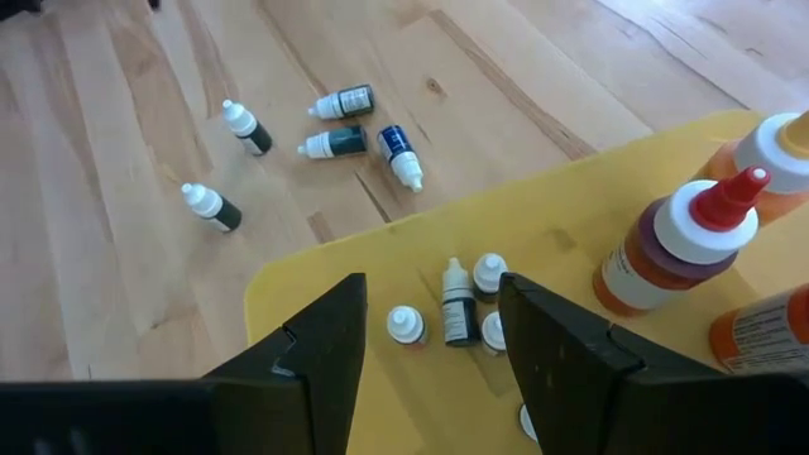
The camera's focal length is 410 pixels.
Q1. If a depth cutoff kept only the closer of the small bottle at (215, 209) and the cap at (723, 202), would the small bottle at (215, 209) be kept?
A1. No

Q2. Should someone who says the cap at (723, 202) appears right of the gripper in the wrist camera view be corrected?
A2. No

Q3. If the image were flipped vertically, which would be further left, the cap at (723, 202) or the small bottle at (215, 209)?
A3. The small bottle

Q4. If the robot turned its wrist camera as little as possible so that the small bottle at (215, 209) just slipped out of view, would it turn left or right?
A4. Right

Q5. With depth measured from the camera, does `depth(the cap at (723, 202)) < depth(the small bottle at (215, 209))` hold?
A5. Yes

